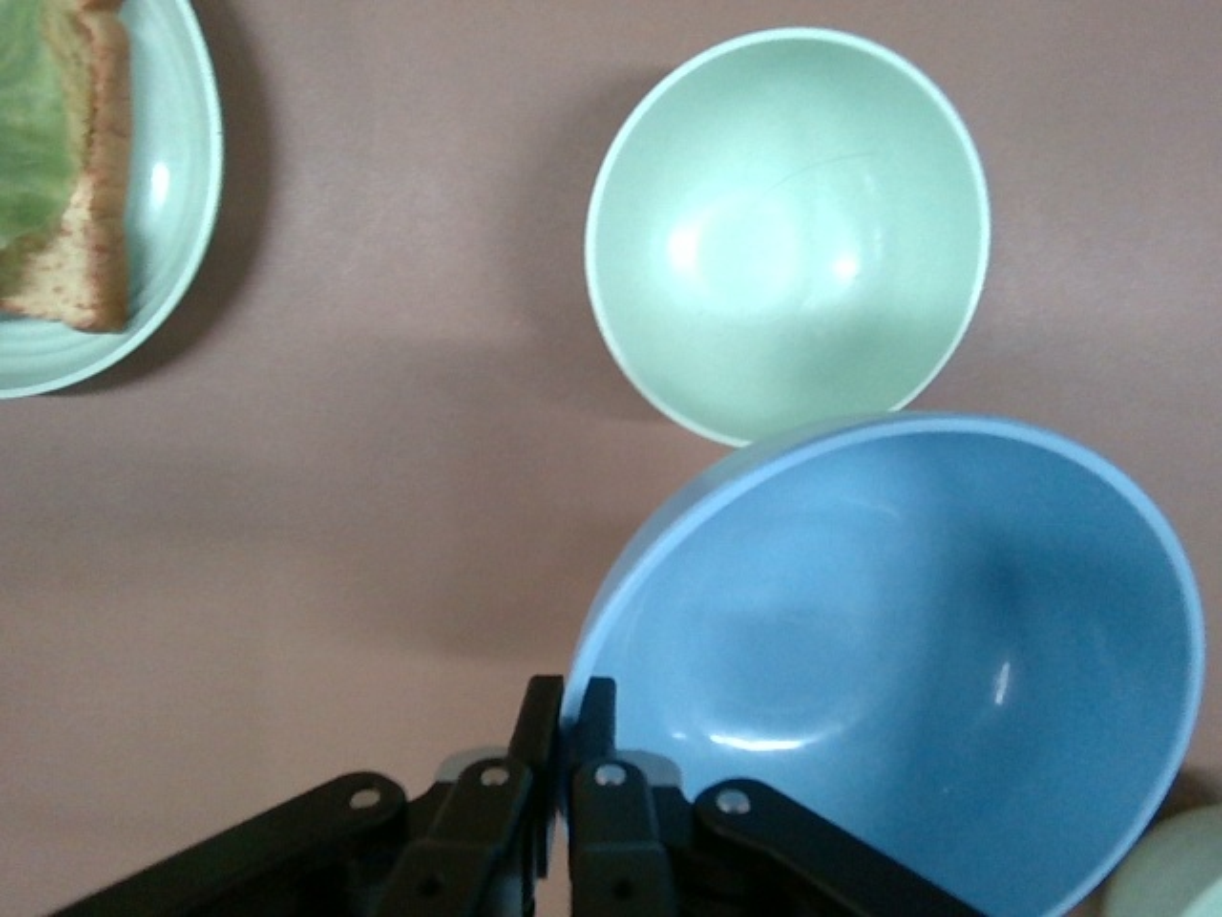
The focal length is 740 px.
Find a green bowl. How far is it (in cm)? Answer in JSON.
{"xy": [787, 230], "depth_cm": 29.0}
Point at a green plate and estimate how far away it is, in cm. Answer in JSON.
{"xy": [176, 106], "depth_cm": 27.1}
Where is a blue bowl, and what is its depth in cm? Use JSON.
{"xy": [923, 621], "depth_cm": 18.9}
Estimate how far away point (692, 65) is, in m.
0.229
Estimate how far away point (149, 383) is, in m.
0.301
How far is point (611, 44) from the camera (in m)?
0.278
